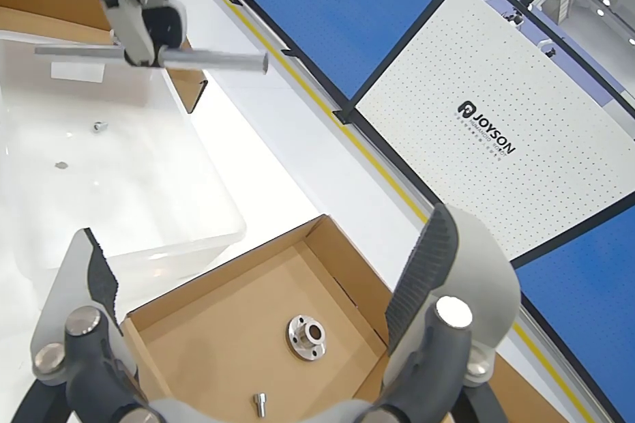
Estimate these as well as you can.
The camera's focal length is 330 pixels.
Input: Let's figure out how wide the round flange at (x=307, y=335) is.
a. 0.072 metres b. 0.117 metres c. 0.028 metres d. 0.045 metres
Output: d. 0.045 metres
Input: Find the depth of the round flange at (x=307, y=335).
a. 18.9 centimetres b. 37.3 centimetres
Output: b. 37.3 centimetres
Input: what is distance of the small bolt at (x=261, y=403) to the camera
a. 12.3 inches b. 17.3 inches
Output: a. 12.3 inches
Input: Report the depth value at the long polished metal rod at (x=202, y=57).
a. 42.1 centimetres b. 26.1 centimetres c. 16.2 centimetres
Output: b. 26.1 centimetres
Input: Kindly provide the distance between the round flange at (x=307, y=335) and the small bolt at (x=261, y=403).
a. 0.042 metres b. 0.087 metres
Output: b. 0.087 metres
